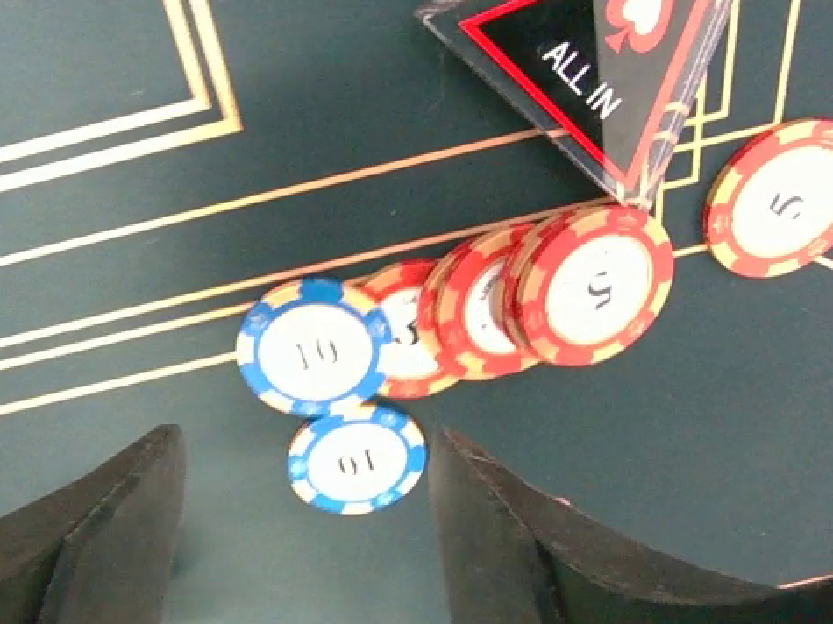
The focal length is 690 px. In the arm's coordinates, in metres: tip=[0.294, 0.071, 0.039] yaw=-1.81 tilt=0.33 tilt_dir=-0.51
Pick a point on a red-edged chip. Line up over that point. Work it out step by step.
Red-edged chip: at (790, 195)
Going straight down, the gripper lands at: (297, 360)
Offset right in the picture ≈ 0.121 m
Offset up in the picture ≈ 0.042 m
Picture right, in the arm's axes = (cos(yaw), sin(yaw)) = (cos(-1.81), sin(-1.81)) = (-0.237, -0.972)
Picture up, in the arm's axes = (-sin(yaw), cos(yaw)) = (0.972, -0.237)
Move = offset right × picture right + offset up × picture up = 0.121 × (-0.237, -0.972) + 0.042 × (0.972, -0.237) = (0.012, -0.128) m
Target = tip + move = (0.294, 0.071) + (0.012, -0.128) = (0.306, -0.057) m
Distance to move = √(0.012² + (-0.128)²) = 0.129 m
Lined up before moving (within 0.02 m)? 0.129 ≥ 0.02, so no
